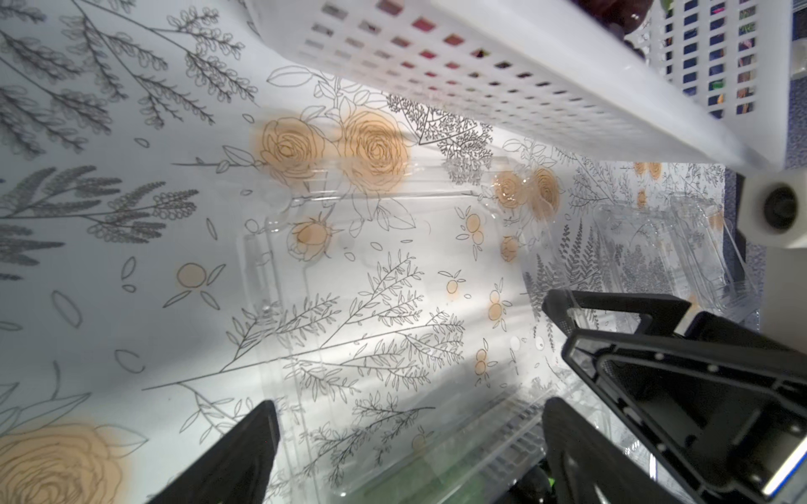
Tell the distance of the fingers tips to the white basket at [433, 61].
4.4 inches.
